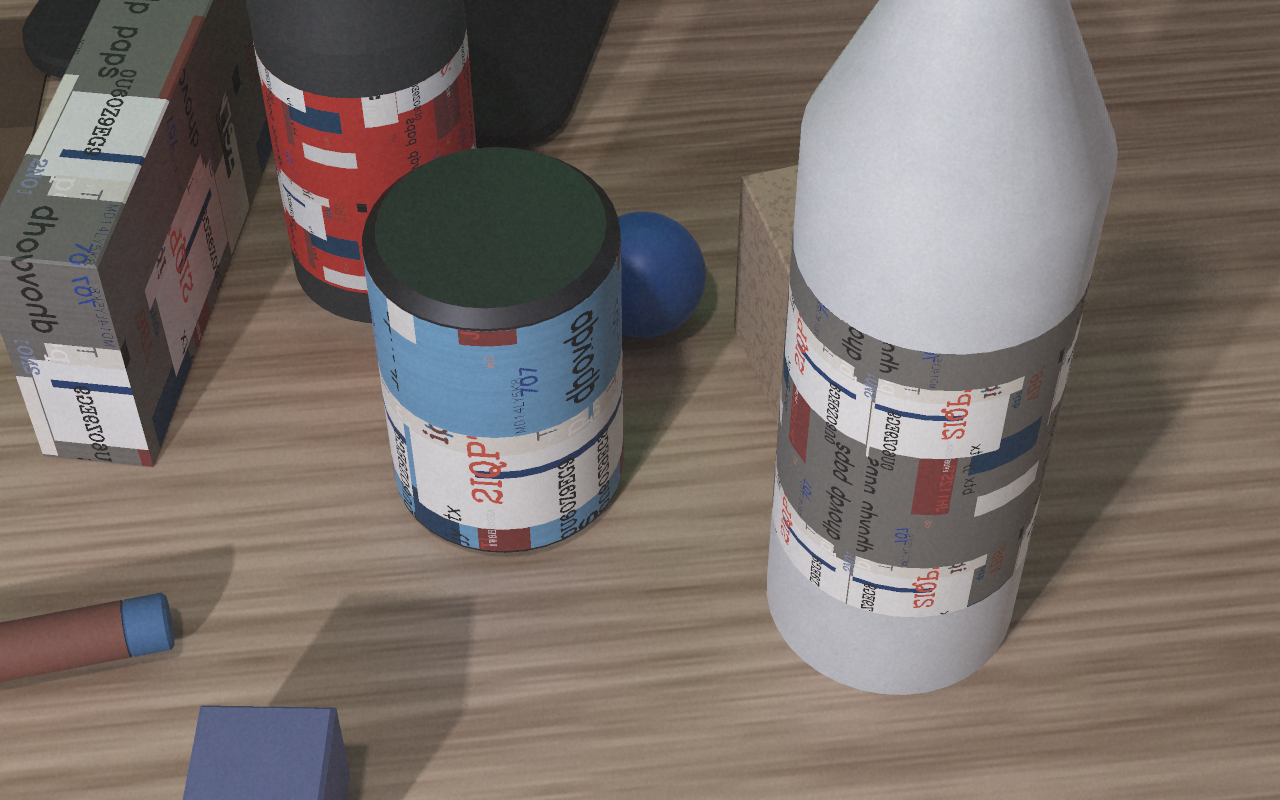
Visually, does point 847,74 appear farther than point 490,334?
No

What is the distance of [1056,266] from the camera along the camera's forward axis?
484 mm

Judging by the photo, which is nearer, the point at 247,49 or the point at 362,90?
the point at 362,90

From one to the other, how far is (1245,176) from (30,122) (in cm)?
45.6

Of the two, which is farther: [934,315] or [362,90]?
[362,90]

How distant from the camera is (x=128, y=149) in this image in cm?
63.1

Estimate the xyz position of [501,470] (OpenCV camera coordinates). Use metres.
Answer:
(-0.041, 0.021, 0.609)

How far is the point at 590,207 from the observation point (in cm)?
58.9

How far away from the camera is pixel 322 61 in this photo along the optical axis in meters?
0.62

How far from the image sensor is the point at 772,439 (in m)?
0.68

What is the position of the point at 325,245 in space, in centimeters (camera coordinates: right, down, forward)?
(-10.5, -5.2, 68.7)

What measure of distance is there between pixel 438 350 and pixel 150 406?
5.22 inches

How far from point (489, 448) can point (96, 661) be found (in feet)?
0.44

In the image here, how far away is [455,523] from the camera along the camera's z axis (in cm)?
63.3

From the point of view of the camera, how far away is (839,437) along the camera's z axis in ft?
1.75

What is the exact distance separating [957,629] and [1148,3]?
34.7 centimetres

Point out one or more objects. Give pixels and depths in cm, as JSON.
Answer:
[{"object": "can", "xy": [499, 345], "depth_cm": 56.8}]

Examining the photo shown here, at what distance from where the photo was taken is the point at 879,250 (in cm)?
47.9
